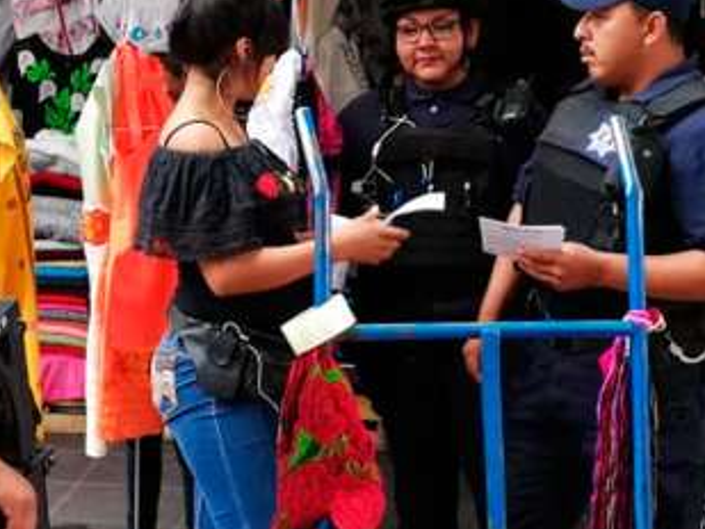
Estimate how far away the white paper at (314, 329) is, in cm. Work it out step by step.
Opposite edges: (286, 342), (351, 307)
Physical size ≈ 12.9 cm
Size in the image = √((351 − 286)² + (342 − 307)²) = 74 px
Focal length ≈ 1580 px
Depth = focal length × physical size / size in the image = 1580 × 12.9 / 74 = 275.4 cm
